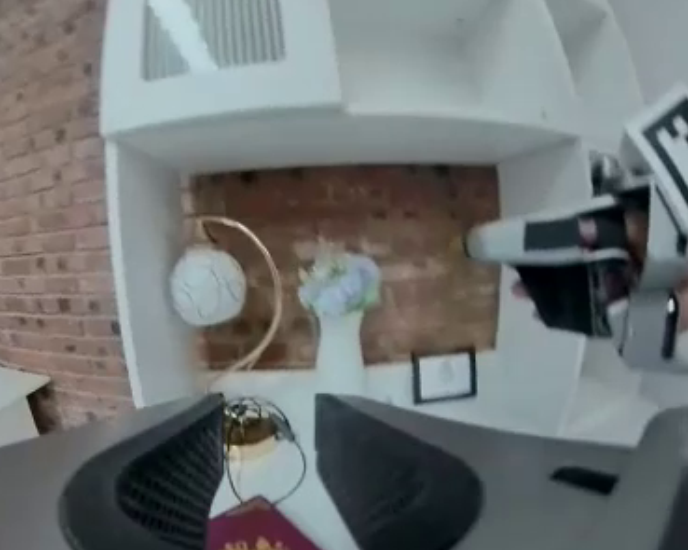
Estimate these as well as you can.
What depth would a depth sensor at the camera report for the spot at pixel x=213, y=84? Give it in inches.
Approx. 10.0 inches

From where the camera sits, does the spot at pixel x=250, y=243 lie nearer than the spot at pixel x=258, y=30?
Nope

Give me the range from the camera to the spot at pixel x=161, y=263. Give it in inches.
Approx. 15.2 inches

